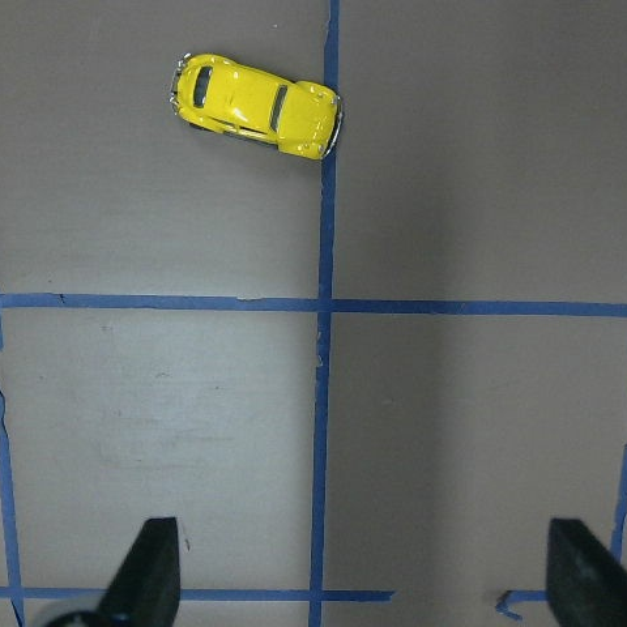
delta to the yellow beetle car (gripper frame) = 6.9 centimeters left, 17.4 centimeters up, 25.2 centimeters forward
